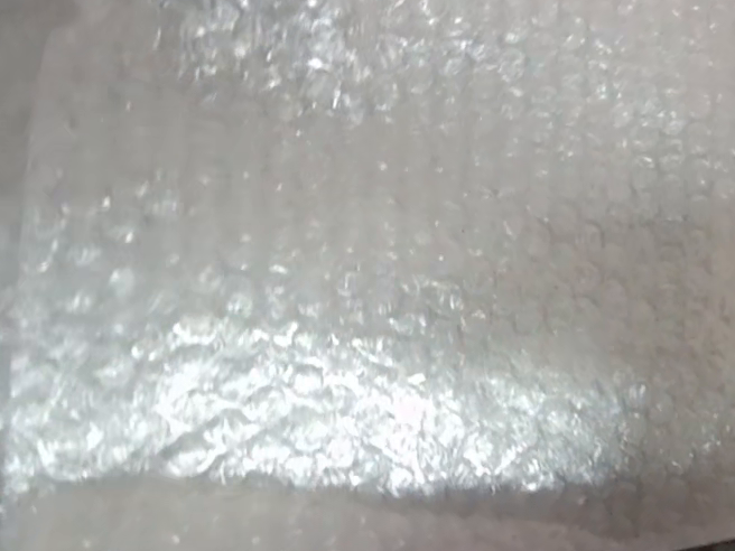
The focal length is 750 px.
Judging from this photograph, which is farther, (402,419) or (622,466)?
(622,466)

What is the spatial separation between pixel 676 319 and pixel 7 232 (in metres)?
0.197

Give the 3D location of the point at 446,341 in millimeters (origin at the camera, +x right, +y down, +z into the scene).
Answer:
(24, 16, 222)

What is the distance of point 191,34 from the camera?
196 millimetres

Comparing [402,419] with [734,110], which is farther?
[734,110]

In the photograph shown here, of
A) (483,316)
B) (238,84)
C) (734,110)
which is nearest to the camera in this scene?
(238,84)

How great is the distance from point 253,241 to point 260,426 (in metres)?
0.046

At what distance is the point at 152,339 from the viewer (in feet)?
0.654

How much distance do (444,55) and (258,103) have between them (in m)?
0.057

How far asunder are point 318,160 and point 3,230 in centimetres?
7.9

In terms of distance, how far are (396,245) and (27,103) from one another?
0.101 metres

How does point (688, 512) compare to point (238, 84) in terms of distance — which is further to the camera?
point (688, 512)

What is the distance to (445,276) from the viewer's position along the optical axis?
0.221m

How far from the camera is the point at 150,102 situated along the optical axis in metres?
0.194

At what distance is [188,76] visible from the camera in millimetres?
196

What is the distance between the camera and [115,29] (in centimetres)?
19.0

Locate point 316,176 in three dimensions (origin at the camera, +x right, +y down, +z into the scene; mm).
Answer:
(-14, -27, 208)

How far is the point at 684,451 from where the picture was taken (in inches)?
9.79

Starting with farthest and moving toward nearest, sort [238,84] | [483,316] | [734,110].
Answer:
1. [734,110]
2. [483,316]
3. [238,84]

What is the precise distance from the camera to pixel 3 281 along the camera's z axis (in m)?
0.189

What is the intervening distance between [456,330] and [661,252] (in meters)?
0.076

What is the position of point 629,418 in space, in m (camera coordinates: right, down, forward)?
(0.083, 0.041, 0.242)

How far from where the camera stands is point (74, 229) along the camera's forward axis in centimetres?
19.2
